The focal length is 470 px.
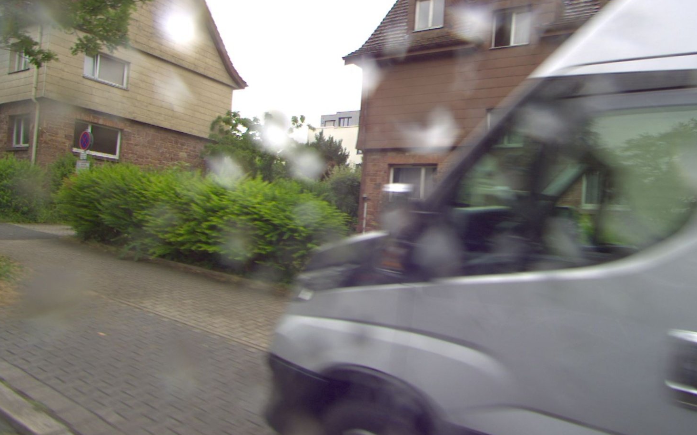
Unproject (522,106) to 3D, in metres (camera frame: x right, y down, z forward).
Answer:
(0.65, -0.40, 1.70)

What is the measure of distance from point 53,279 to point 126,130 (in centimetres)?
1437

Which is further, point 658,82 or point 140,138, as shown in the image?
point 140,138

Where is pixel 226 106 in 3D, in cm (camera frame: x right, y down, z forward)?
(-596, -525, 2390)

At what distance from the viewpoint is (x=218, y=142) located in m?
21.8

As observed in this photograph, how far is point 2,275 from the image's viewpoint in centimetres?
658

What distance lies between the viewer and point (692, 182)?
1.41 m

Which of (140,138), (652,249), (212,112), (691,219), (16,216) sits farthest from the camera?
(212,112)

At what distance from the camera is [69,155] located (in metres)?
18.4

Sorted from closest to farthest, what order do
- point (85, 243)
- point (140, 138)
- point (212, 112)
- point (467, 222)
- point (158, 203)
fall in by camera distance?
point (467, 222), point (158, 203), point (85, 243), point (140, 138), point (212, 112)

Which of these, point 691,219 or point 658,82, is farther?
point 658,82

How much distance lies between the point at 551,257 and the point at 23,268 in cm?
819

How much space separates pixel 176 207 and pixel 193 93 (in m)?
14.8

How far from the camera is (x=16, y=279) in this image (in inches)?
263

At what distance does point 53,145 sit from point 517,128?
19808 mm

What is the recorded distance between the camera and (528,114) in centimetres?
173

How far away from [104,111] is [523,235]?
2052 centimetres

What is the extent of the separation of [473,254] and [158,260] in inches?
339

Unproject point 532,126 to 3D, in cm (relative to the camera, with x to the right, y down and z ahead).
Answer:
(66, -31, 164)

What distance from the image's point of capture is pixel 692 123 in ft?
4.83

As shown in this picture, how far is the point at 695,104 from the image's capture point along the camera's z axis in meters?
1.42

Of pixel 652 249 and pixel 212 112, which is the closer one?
pixel 652 249

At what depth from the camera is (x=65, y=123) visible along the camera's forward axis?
59.7 feet
